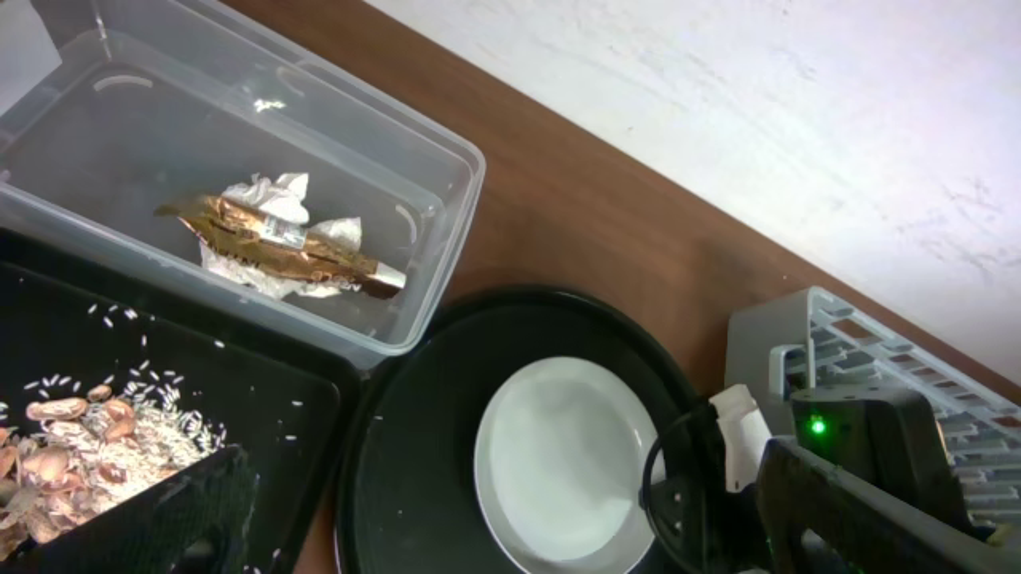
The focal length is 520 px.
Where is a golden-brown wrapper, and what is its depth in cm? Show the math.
Location: (249, 236)
Edge pixels: (270, 273), (289, 223)
Size in the image = sqrt((289 - 270)**2 + (273 - 223)**2) = 53 px
Actual size ~ 3.8 cm
Distance = focal length * actual size / size in the image = 520 * 3.8 / 53 = 37.3 cm
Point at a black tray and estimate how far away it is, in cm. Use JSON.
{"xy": [257, 373], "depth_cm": 37.8}
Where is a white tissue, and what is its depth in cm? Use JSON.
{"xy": [275, 198], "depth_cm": 38.1}
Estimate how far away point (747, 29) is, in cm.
48.5
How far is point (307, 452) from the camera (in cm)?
37.5
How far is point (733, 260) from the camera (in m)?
0.663
